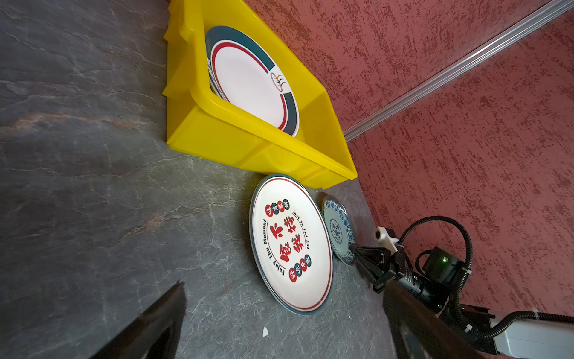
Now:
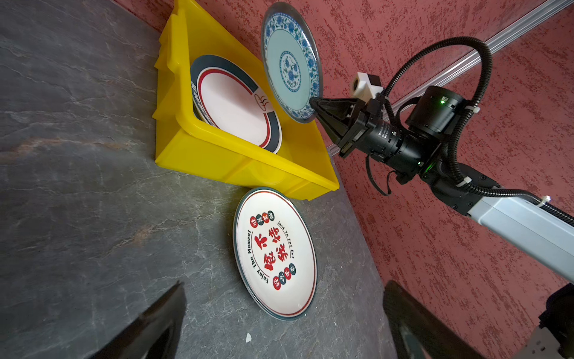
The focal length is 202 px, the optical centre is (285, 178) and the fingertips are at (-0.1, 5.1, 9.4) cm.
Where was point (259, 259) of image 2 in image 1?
[275, 250]
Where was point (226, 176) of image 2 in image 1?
[241, 162]
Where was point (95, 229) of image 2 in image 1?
[103, 215]
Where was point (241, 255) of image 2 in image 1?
[257, 246]
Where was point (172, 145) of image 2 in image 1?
[186, 125]
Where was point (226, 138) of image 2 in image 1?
[244, 118]
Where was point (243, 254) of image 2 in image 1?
[259, 245]
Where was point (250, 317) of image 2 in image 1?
[267, 310]
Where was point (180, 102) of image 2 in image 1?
[195, 74]
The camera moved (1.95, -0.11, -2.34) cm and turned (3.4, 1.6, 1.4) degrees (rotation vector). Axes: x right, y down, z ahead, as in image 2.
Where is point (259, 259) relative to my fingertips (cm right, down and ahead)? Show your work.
In image 1: (275, 250)
Lens distortion: small
Corrected for the turn = (275, 250) rotated by (-3.4, -1.6, -1.4) degrees = (271, 264)
Parallax in x = 271 − 259 = 12 px
Pixels from centre = 271 − 285 = -14 px
Depth = (focal length × move right − pixels from centre × move ahead) ÷ parallax = (202 × 1.95 − (-14) × (-2.34)) ÷ 12 = (393.9 − 32.76) ÷ 12 = 361.14 ÷ 12 = 30.1 cm
Right of the camera ≈ -3.8 cm
Down from the camera ≈ 11.4 cm
From the fingertips = (right, down, depth) − fingertips = (-3.8, 11.4, 30.1) − (-0.1, 5.1, 9.4) = (-3.7, 6.3, 20.7) cm
If I closed now, would that point be between the fingertips? no
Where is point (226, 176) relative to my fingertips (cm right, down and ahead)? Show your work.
In image 1: (241, 162)
Lens distortion: small
Corrected for the turn = (241, 162) rotated by (-3.4, -1.6, -1.4) degrees = (235, 175)
Parallax in x = 235 − 226 = 9 px, too small to triangulate
Depth by eye ≈ 31.2 cm
Right of the camera ≈ -9.0 cm
Down from the camera ≈ -0.2 cm
From the fingertips = (right, down, depth) − fingertips = (-9.0, -0.2, 31.2) − (-0.1, 5.1, 9.4) = (-8.9, -5.3, 21.8) cm
If I closed now, would that point be between the fingertips? no
